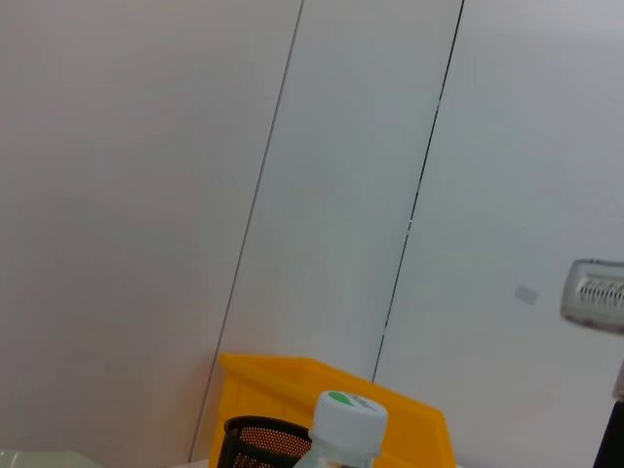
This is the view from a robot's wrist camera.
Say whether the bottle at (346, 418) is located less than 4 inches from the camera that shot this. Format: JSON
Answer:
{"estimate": false}
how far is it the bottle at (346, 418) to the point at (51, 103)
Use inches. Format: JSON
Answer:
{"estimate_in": 12.7}
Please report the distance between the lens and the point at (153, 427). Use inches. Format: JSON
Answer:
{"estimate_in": 22.8}
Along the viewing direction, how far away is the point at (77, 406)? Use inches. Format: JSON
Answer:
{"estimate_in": 19.7}
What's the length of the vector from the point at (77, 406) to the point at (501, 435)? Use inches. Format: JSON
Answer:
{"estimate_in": 24.6}
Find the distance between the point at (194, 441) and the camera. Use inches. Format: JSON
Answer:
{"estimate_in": 24.8}
